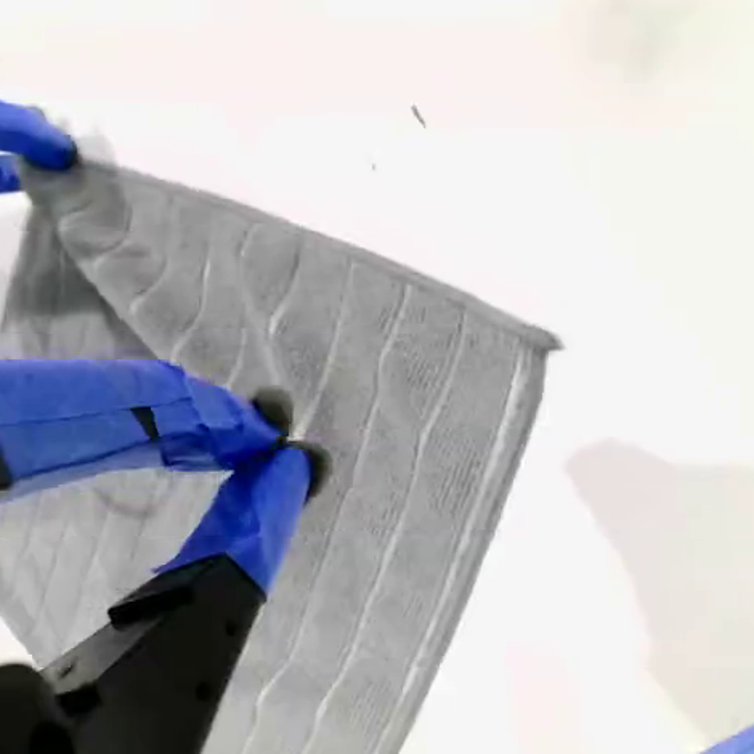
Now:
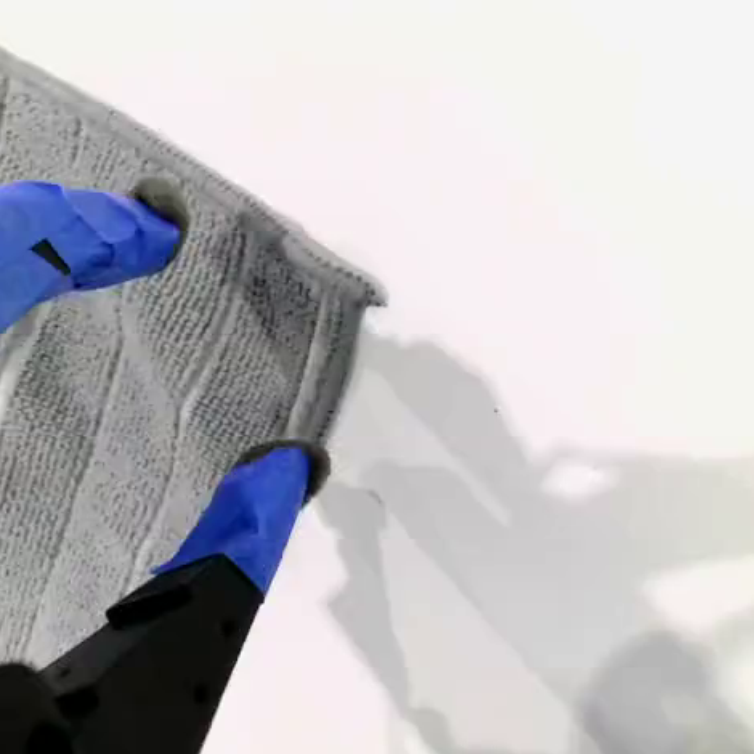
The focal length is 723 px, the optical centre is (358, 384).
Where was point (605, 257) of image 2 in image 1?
[743, 318]
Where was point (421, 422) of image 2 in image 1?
[616, 447]
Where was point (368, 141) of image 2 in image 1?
[564, 260]
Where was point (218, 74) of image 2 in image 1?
[456, 228]
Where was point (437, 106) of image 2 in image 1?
[613, 233]
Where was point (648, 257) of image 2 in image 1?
out of view
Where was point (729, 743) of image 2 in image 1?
out of view
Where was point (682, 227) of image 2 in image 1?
out of view
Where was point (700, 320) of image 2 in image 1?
out of view
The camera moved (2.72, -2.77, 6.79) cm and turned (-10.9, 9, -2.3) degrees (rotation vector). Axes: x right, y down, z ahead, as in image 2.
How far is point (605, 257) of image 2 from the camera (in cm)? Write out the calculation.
Match in image 1: (743, 318)
Lens distortion: small
Corrected for the turn = (743, 318) rotated by (10.9, -9, 2.3) degrees = (622, 197)
Disparity in y = 197 - 257 = -60 px
Pixels from centre = 197 - 384 = -187 px
Depth = (focal length × move down - pixels from centre × move ahead) / disparity = (723 × (-2.77) - (-187) × 6.79) / (-60) = (-2002.71 - (-1269.73)) / (-60) = -732.98 / (-60) = 12.2 cm
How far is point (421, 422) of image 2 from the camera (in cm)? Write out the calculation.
Match in image 1: (616, 447)
Lens distortion: small
Corrected for the turn = (616, 447) rotated by (10.9, -9, 2.3) degrees = (494, 317)
Disparity in y = 317 - 422 = -105 px
Pixels from centre = 317 - 384 = -67 px
Depth = (focal length × move down - pixels from centre × move ahead) / disparity = (723 × (-2.77) - (-67) × 6.79) / (-105) = (-2002.71 - (-454.93)) / (-105) = -1547.78 / (-105) = 14.7 cm
